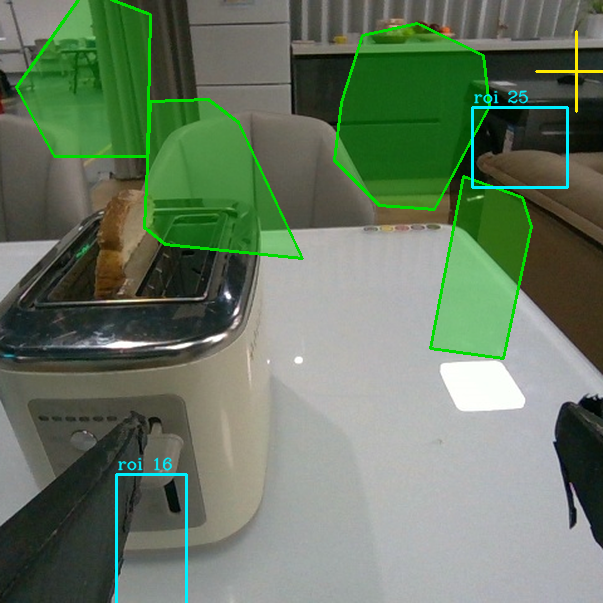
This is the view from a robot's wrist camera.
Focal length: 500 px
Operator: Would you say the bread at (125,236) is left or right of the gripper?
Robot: left
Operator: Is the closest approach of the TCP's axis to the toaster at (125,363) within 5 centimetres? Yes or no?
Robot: no
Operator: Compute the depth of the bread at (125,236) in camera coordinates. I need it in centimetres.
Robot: 33 centimetres
